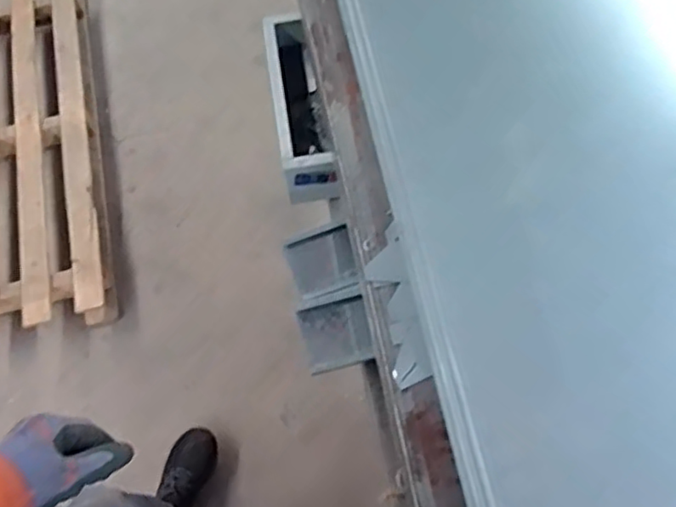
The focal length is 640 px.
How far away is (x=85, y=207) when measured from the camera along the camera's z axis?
175.1cm

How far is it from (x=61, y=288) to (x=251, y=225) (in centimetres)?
54.0

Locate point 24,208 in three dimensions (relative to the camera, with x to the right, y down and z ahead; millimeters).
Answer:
(-881, -125, 1743)

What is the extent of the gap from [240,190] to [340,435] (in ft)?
2.395

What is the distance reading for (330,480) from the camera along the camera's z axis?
155.4cm

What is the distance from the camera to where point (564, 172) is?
0.711 m

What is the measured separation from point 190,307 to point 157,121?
667 millimetres

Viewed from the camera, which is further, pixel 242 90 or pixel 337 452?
pixel 242 90

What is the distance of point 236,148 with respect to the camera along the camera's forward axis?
193.0cm

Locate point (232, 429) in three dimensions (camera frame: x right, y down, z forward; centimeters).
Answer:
(-26.5, 43.6, 161.8)

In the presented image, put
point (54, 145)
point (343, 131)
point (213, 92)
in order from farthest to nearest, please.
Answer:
point (213, 92) → point (54, 145) → point (343, 131)

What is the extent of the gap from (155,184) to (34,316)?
20.82 inches

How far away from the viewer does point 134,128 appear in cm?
199.8

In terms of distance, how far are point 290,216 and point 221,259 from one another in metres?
0.226

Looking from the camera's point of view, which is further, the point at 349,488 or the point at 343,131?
the point at 349,488

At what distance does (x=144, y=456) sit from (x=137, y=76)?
4.261ft

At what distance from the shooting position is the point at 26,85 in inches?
77.37

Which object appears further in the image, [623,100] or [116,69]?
[116,69]

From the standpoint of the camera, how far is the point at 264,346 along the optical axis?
5.499 ft

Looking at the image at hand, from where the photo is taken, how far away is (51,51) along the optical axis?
203.3 centimetres

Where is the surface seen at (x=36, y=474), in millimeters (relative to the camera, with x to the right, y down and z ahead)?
(-254, 186, 537)

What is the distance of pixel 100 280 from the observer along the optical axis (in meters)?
1.663

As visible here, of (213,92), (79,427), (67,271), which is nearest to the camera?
(79,427)
